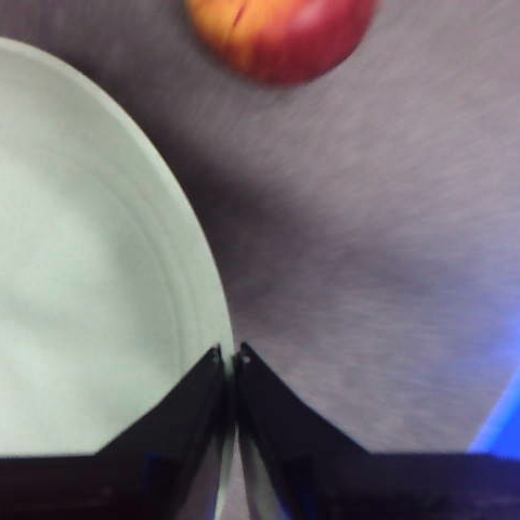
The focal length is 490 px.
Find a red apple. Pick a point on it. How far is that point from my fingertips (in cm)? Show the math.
Where the fingertips would meet: pixel (230, 360), depth ≈ 13.3 cm
Red apple: pixel (281, 34), depth ≈ 16.7 cm
Forward = object depth - fingertip depth = 16.7 - 13.3 = 3.4 cm
Right of the fingertips ≈ 1.7 cm
Down from the fingertips ≈ -10.4 cm
Straight-line distance = √(forward² + right² + down²) = √(3.4² + 1.7² + (-10.4)²) = 11.1 cm
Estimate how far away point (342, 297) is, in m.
0.205
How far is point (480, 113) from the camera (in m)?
0.196
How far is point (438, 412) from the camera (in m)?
0.197
